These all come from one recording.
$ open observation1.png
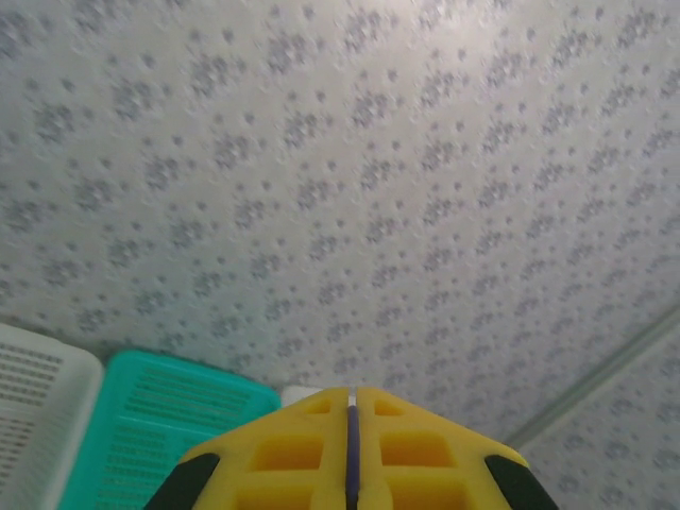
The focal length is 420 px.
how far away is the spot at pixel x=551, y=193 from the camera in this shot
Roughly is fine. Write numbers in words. Sixty-three centimetres.
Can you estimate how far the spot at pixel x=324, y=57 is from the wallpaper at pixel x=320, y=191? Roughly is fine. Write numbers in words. Sixteen centimetres.
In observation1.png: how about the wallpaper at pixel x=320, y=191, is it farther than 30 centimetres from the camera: Yep.
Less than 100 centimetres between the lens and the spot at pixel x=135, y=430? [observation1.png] Yep.
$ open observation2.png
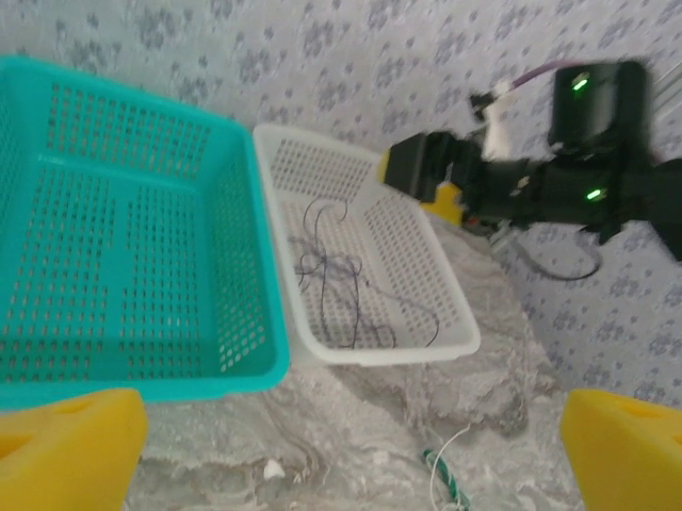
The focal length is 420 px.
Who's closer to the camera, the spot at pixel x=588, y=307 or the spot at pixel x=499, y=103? The spot at pixel x=499, y=103.
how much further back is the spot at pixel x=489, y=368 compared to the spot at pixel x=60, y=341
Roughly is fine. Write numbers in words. Thirty centimetres.
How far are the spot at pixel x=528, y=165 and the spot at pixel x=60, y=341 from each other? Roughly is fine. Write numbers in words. Forty-four centimetres.
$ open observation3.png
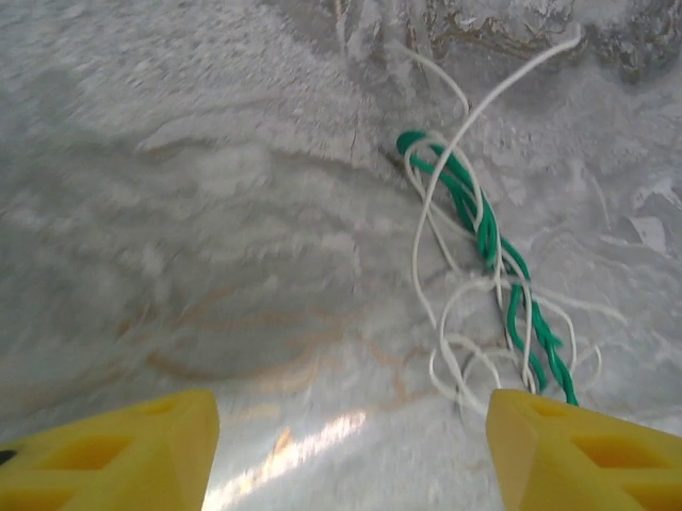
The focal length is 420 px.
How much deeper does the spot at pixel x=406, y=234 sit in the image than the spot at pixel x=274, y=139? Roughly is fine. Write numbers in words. Two centimetres.
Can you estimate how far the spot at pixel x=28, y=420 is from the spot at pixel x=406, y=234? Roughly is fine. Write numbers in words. Thirteen centimetres.
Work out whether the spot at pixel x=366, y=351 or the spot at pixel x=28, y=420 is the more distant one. The spot at pixel x=366, y=351.
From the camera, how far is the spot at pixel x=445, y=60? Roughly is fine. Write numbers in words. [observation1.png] Forty-nine centimetres.
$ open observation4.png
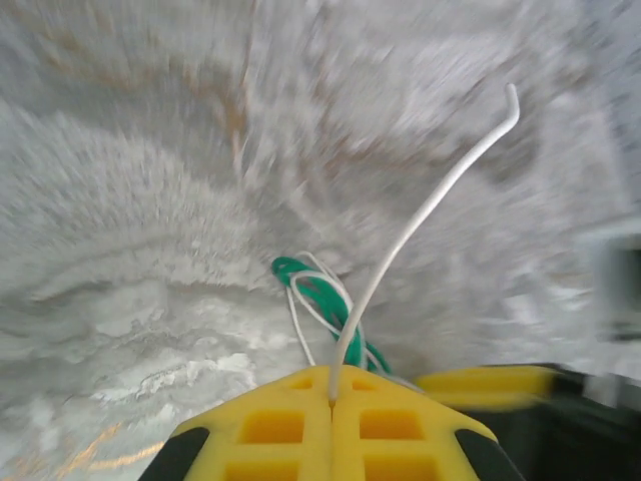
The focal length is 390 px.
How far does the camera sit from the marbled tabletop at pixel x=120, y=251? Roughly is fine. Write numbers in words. Thirteen centimetres.
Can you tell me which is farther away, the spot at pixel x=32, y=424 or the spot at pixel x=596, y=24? The spot at pixel x=596, y=24.
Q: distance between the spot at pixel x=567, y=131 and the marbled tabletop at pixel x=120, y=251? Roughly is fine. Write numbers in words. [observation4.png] Thirty-five centimetres.
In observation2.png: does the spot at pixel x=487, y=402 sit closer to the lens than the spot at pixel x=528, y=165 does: Nope.
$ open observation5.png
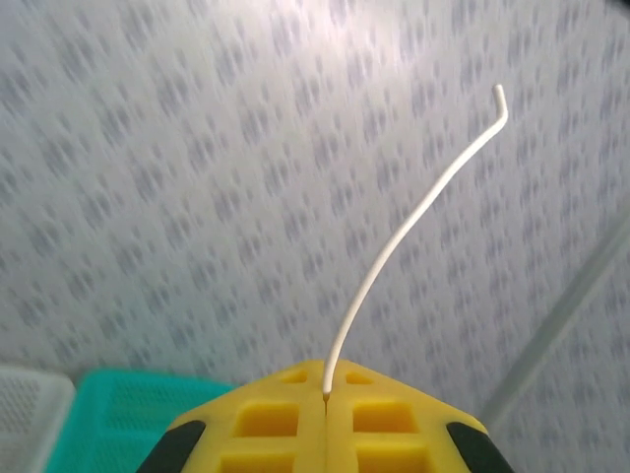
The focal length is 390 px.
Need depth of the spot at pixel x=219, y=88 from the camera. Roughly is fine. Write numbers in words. Fifty-three centimetres.
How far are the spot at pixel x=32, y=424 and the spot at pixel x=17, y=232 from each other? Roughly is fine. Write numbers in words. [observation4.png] Six centimetres.
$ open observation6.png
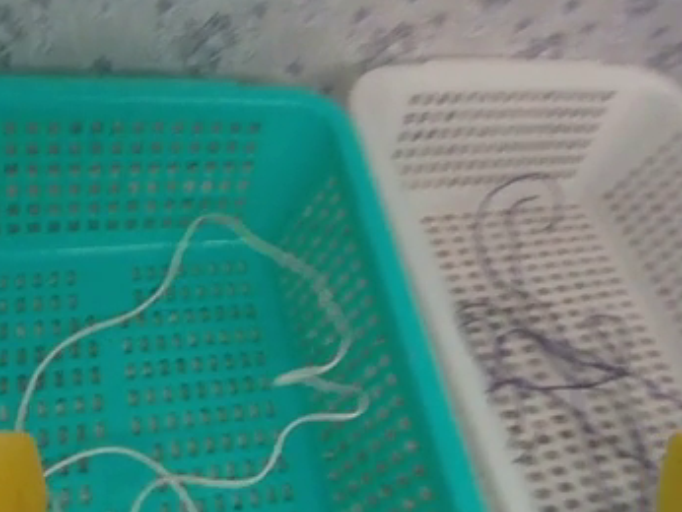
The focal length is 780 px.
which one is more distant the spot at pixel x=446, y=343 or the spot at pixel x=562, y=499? The spot at pixel x=562, y=499.
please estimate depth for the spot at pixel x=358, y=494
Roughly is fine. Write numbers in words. Thirty-nine centimetres.
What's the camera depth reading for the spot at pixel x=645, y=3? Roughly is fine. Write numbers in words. Fifty-one centimetres.
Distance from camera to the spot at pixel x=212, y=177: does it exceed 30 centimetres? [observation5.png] Yep.
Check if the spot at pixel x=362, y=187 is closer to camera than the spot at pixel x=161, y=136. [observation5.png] Nope.
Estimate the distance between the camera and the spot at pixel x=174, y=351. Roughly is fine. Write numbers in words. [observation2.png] Forty-two centimetres.
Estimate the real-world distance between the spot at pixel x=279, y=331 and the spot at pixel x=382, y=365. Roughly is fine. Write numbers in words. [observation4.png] Six centimetres.
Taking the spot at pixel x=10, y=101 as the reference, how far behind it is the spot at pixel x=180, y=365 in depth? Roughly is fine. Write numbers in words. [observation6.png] Six centimetres.
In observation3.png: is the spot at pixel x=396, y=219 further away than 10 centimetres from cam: Yep.
